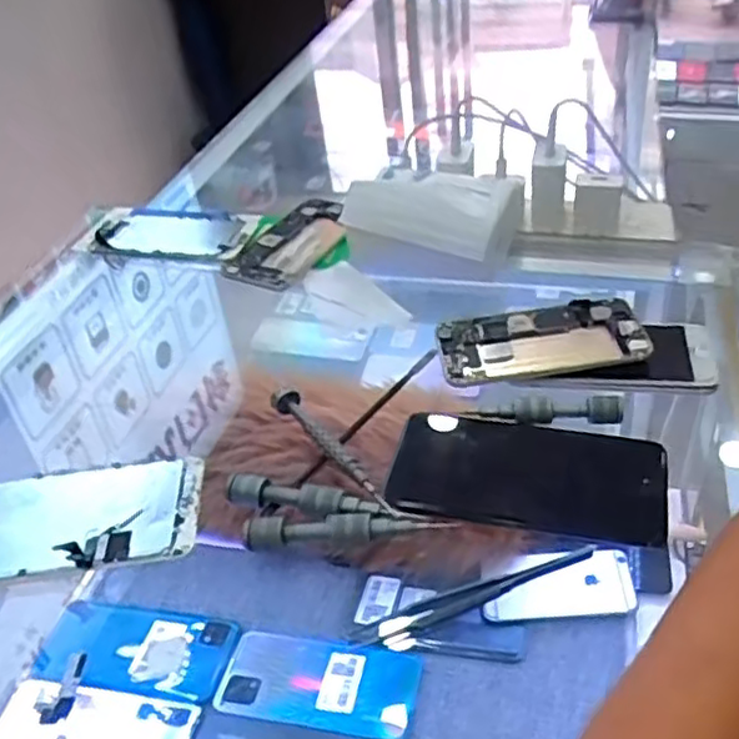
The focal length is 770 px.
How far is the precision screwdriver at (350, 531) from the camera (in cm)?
41.2
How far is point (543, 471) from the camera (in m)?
0.438
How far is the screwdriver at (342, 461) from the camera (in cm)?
45.5
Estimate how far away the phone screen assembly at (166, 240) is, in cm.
67.4
